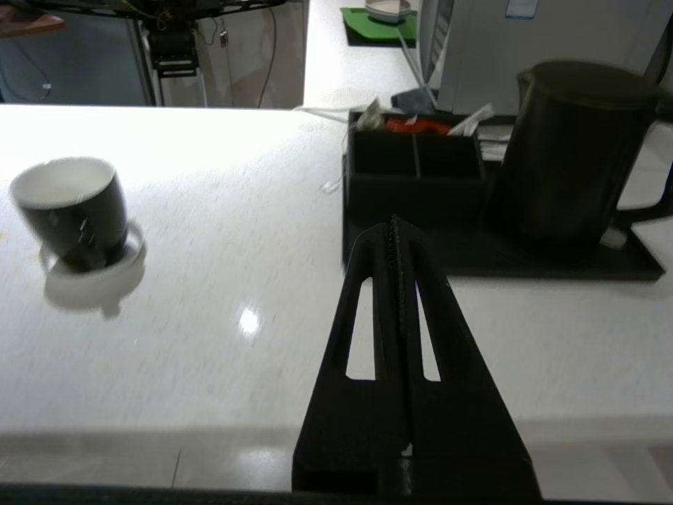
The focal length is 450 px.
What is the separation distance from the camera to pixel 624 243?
518 mm

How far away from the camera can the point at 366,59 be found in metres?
0.944

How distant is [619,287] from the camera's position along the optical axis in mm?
479

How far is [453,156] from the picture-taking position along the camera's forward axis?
0.543 m

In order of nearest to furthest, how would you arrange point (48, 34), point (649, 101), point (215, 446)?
point (215, 446)
point (649, 101)
point (48, 34)

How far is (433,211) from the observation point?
526 mm

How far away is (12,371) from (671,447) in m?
0.570

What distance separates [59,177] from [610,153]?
0.538 meters

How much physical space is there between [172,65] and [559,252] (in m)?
1.372

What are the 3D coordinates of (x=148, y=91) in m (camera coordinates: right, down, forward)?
(-0.721, -0.618, 1.745)

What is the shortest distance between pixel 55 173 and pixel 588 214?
0.548m

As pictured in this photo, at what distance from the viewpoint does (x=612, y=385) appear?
38.3 cm

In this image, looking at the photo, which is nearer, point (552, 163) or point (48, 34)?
point (552, 163)

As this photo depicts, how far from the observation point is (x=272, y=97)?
1.779 metres

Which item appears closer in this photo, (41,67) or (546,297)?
(546,297)

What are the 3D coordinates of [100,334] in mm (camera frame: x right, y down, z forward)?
(-211, 73, 406)

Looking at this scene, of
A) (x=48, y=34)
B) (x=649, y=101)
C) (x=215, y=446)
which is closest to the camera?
(x=215, y=446)

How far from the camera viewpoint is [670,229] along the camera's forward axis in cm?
56.9

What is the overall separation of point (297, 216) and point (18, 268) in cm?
29.8

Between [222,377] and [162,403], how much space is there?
0.048 meters

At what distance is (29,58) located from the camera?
1.578 m

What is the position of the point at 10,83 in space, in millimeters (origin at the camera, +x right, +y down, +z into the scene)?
(-1058, -549, 1482)

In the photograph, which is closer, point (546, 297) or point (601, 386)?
point (601, 386)
